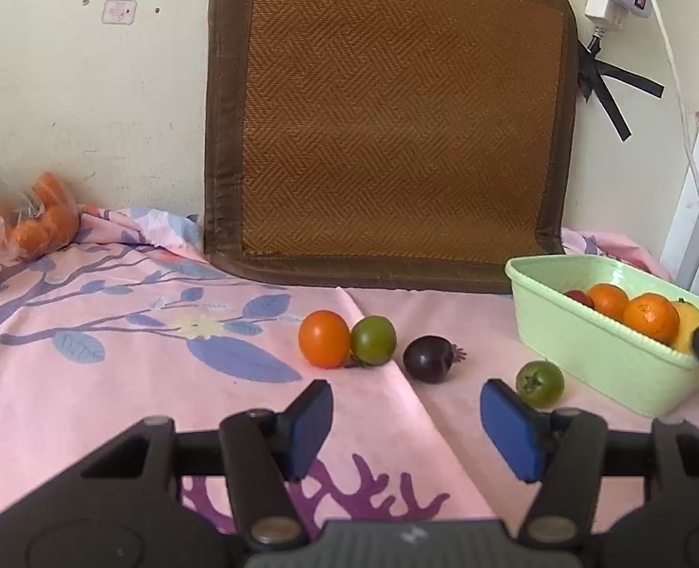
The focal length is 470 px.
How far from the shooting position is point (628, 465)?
0.082 meters

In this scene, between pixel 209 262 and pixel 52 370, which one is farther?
pixel 209 262

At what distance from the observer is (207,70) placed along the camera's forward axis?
39.4cm

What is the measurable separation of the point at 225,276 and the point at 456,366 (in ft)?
0.667

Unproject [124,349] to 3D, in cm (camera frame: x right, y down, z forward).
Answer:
(-13.1, 3.7, 24.6)

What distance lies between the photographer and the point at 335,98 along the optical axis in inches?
16.52

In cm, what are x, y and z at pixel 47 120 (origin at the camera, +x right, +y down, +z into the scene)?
(-30.6, -15.8, 37.3)

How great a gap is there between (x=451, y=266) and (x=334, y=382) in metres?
0.232

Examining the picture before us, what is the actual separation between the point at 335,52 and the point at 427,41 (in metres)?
0.091

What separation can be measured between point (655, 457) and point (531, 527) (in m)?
0.038

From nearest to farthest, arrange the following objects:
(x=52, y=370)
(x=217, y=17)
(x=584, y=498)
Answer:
(x=584, y=498)
(x=52, y=370)
(x=217, y=17)

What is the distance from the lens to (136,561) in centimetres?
5.2

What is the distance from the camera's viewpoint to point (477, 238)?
0.493m

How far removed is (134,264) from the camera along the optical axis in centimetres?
36.9

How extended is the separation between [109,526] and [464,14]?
47.9 centimetres

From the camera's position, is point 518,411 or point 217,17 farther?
point 217,17

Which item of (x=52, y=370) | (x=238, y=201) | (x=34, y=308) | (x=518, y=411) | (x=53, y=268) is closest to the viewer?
(x=518, y=411)

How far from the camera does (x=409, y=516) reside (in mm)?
170

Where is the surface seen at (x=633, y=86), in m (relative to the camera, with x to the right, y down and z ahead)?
(0.360, -0.261, 0.485)

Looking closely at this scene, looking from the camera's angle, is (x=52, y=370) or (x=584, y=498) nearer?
(x=584, y=498)

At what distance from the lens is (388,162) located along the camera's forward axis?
44.9 cm

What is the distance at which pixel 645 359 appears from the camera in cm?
22.9

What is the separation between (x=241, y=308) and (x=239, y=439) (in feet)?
0.782
